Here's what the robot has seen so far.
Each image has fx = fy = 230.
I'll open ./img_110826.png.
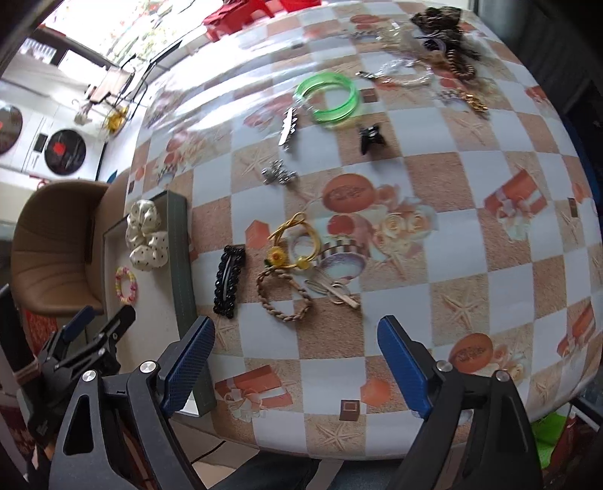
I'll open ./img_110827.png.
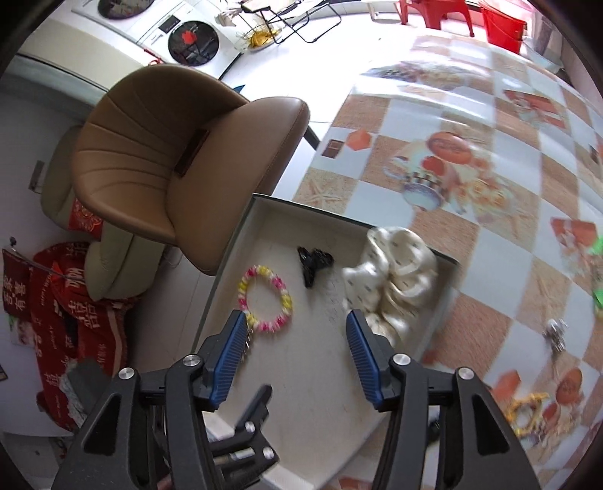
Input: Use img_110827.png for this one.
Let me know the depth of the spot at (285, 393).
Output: 8.4 inches
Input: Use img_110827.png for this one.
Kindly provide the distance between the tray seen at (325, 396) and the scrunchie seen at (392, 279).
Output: 5.2 inches
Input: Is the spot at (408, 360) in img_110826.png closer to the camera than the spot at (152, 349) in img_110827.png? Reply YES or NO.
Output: YES
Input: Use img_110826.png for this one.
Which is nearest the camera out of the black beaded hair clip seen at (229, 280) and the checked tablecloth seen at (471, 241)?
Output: the checked tablecloth
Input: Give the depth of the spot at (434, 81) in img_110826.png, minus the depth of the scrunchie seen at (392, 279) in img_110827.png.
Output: 1.2 inches
